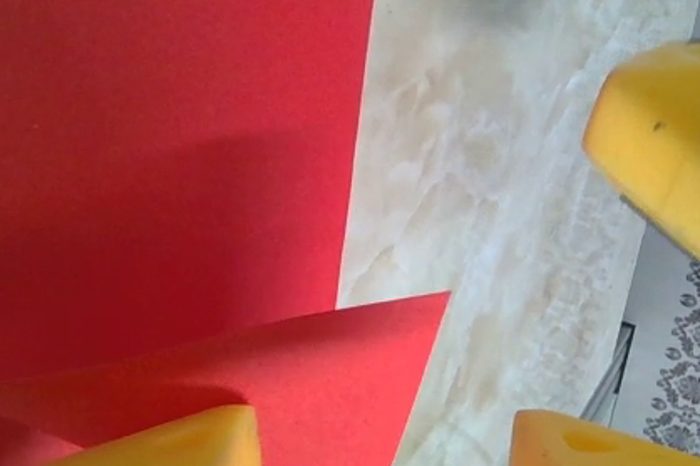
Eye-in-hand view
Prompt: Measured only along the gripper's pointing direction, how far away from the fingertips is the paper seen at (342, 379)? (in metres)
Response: 0.011

